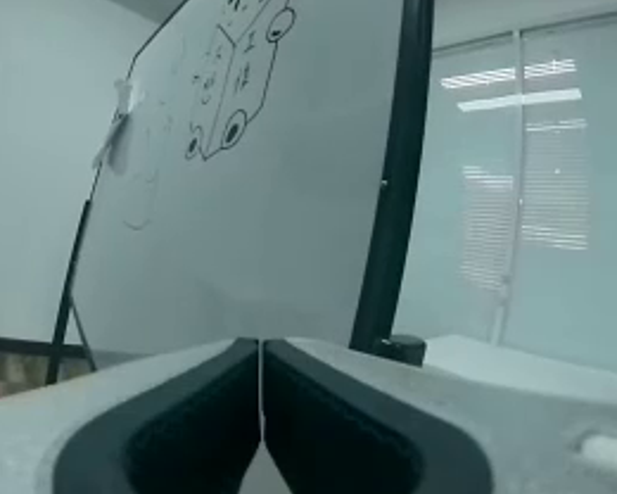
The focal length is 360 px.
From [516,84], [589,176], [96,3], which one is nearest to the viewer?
[589,176]

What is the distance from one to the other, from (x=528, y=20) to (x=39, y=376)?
3.447 meters

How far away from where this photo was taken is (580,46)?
1362 mm

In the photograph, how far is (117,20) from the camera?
78.00 inches

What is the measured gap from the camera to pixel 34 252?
6.369 ft

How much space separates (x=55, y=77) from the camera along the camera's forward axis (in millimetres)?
1796

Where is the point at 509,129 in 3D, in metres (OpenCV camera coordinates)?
(0.997, -0.534, 1.606)

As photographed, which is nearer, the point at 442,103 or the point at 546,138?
the point at 546,138

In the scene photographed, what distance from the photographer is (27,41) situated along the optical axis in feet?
5.275

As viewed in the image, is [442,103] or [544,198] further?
[442,103]

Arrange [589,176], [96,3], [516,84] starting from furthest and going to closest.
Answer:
[96,3] > [516,84] > [589,176]

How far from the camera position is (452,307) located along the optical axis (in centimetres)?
172.9

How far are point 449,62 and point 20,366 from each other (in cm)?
318.4

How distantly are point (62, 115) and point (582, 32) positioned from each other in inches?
118.95

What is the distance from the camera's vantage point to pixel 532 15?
1.516 meters

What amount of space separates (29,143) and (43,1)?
3.245 ft

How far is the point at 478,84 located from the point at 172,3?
2.344 metres

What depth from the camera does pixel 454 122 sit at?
1798mm

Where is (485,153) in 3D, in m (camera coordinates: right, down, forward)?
(0.891, -0.436, 1.682)

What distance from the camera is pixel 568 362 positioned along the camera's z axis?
1371mm

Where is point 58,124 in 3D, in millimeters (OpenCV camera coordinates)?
(-1614, -738, 1878)

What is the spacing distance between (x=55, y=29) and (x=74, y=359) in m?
2.296
